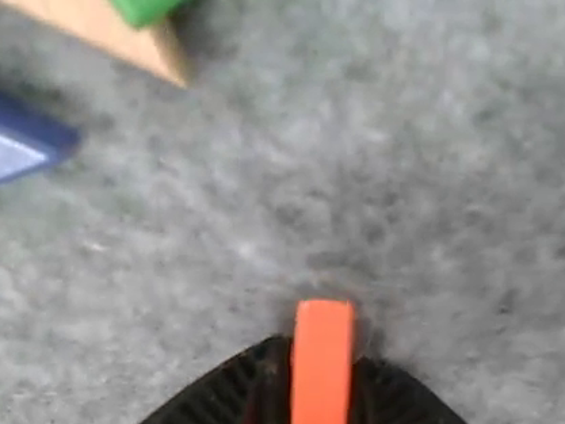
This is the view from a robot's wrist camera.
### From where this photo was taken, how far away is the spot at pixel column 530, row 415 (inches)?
About 4.9 in.

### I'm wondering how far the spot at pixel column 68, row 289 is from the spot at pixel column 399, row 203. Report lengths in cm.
About 6.9 cm.

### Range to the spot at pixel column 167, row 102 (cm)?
About 10.2 cm.

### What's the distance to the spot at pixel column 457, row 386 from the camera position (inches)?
About 4.8 in.

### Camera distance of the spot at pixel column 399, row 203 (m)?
About 0.104 m.

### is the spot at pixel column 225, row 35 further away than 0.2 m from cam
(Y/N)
N.

